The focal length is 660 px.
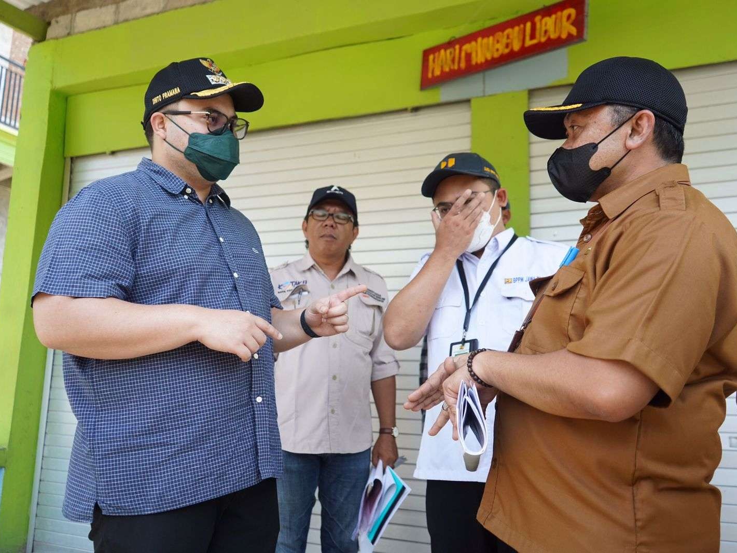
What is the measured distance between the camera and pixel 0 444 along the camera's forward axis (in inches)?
215

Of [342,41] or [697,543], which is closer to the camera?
[697,543]

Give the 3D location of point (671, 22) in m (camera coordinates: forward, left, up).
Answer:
(3.92, -1.80, 1.51)

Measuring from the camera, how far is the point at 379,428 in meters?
4.16

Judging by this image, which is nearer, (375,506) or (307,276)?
(375,506)

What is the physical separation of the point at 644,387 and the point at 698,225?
386mm

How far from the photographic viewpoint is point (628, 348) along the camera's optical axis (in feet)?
4.51

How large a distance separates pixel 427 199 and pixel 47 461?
392 centimetres

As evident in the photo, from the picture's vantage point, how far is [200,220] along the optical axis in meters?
2.16

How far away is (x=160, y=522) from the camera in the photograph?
5.98 feet

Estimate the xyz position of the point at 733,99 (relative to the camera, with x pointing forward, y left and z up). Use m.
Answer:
(3.82, -2.11, 1.02)

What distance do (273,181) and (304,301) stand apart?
1.56 metres

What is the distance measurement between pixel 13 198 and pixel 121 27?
1.78 metres

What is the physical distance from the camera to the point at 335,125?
16.3ft

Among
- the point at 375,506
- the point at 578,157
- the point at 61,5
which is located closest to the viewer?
the point at 578,157

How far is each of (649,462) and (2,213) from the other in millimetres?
13278

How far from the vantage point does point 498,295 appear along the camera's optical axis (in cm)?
278

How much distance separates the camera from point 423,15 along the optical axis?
443cm

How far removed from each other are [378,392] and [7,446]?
343 centimetres

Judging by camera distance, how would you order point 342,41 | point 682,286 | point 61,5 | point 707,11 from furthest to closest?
point 61,5 > point 342,41 > point 707,11 > point 682,286

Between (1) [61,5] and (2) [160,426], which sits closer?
(2) [160,426]

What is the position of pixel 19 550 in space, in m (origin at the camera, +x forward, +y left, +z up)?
(5.39, 2.85, -2.24)

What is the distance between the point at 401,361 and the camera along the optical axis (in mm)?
4539
